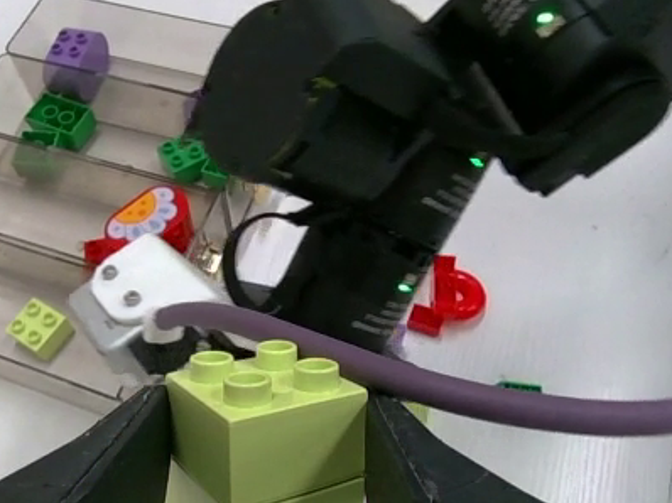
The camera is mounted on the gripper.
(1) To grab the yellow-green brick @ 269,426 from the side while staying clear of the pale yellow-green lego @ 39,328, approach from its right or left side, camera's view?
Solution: Right.
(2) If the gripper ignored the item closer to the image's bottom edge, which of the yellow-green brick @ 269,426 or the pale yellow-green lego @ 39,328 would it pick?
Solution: The pale yellow-green lego.
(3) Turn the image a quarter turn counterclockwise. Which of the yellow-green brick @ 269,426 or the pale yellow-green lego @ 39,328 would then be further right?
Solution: The yellow-green brick.
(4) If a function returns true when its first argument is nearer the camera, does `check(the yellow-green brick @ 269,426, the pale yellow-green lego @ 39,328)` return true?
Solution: Yes.
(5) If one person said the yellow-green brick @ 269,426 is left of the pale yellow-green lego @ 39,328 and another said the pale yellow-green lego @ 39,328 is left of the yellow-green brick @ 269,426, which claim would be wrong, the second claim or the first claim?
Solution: The first claim.
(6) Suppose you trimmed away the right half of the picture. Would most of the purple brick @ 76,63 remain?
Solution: Yes.
